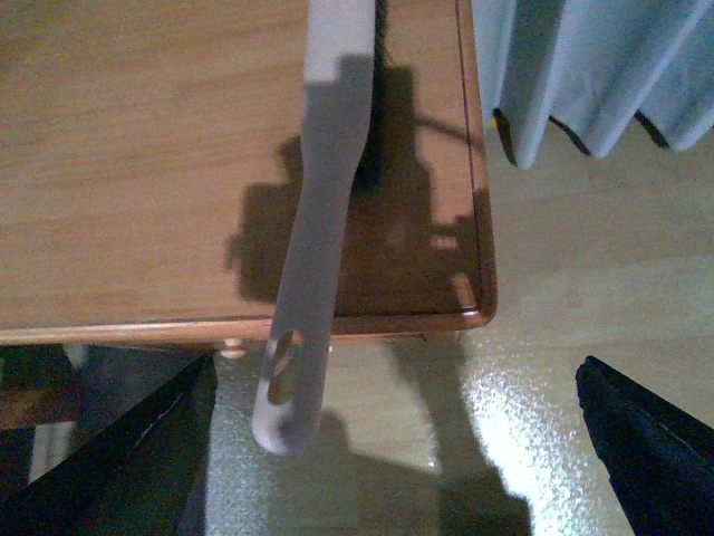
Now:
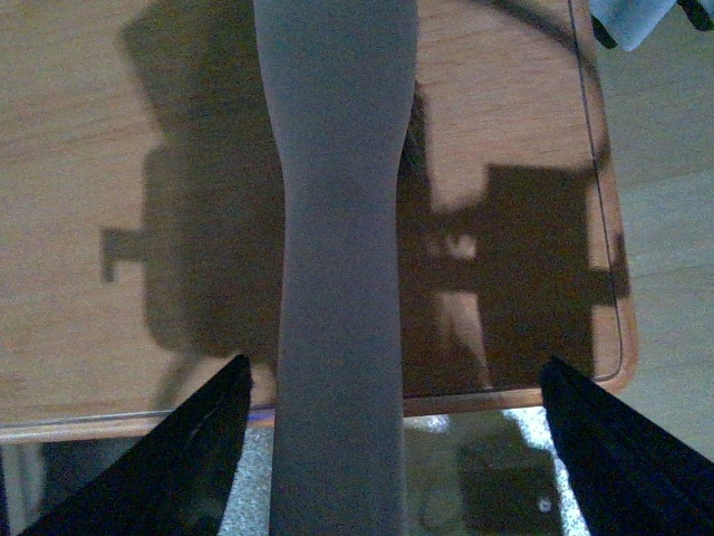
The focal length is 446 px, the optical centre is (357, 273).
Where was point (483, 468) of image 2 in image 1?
[465, 509]
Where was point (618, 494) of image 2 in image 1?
on the gripper
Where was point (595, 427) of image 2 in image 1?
on the gripper
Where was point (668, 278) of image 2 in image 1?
[639, 347]
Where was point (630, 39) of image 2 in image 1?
[599, 149]
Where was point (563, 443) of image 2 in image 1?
on the gripper
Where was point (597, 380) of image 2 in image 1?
[468, 317]
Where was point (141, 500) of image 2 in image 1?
on the gripper
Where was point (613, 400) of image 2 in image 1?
on the gripper
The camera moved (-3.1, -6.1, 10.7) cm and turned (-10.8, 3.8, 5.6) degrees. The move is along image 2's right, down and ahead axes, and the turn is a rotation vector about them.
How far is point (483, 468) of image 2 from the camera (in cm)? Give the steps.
In image 1: (465, 509)
Lens distortion: small
Corrected for the turn = (465, 509) rotated by (10.8, -3.8, -5.6) degrees = (444, 399)
Parallax in y = 399 - 468 = -69 px
Pixels from centre = 399 - 273 = 126 px
Depth = (focal length * move down - pixels from centre * move ahead) / parallax = (446 * (-6.1) - 126 * 10.7) / (-69) = (-2720.6 - 1348.2) / (-69) = -4068.8 / (-69) = 59.0 cm
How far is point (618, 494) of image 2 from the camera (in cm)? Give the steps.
In image 1: it moves with the camera, so can't triangulate
Depth by eye: about 7.6 cm
